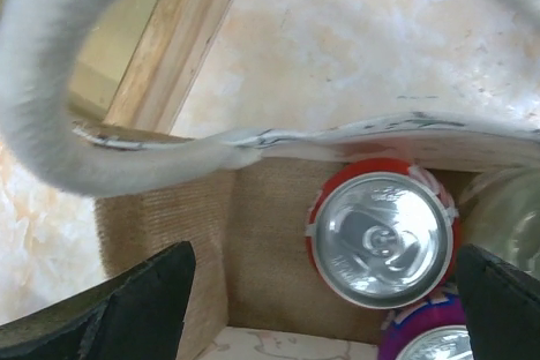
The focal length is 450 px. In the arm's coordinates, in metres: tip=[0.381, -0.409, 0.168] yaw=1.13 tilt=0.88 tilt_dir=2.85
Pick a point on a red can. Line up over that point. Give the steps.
Red can: at (381, 225)
Spot straight below the gripper: (339, 245)
Gap right in the image ≈ 0.016 m
Gap up in the image ≈ 0.009 m
Image right, in the arm's axes = (cos(yaw), sin(yaw)) = (cos(1.13), sin(1.13)) = (0.427, 0.904)
Image up, in the arm's axes = (-sin(yaw), cos(yaw)) = (-0.904, 0.427)
Move = gap right · image right + gap up · image up = 0.016 · (0.427, 0.904) + 0.009 · (-0.904, 0.427) = (-0.001, 0.018) m
Target = tip + move = (0.381, -0.409) + (-0.001, 0.018) = (0.380, -0.391) m
Distance to move = √((-0.001)² + 0.018²) = 0.018 m
Lined up before the move (within 0.02 m)? 0.018 < 0.02, so yes
